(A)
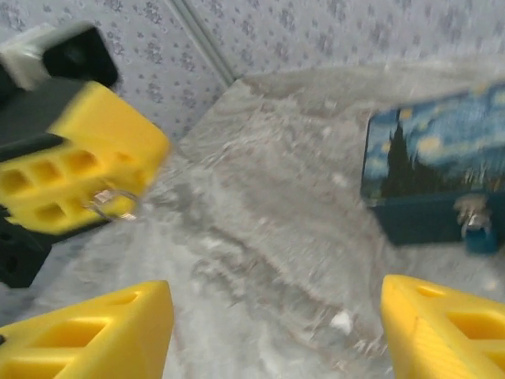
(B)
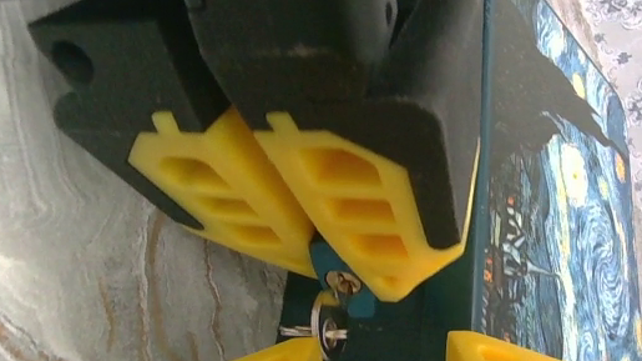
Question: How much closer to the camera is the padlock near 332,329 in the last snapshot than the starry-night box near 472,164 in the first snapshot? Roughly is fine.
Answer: 18 cm.

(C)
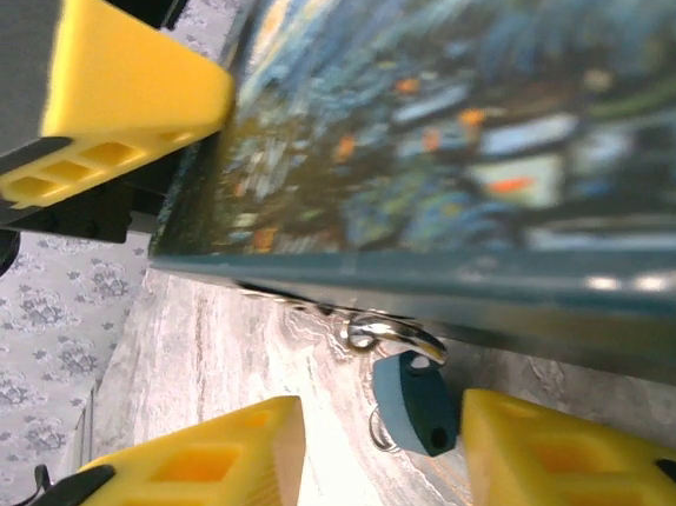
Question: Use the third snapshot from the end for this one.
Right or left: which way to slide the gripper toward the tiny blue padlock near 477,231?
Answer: Right.

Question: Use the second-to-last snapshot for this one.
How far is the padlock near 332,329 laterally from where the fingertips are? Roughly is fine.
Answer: Left 1 cm.

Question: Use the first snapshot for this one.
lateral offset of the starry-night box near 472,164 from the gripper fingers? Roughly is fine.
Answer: Right 16 cm.

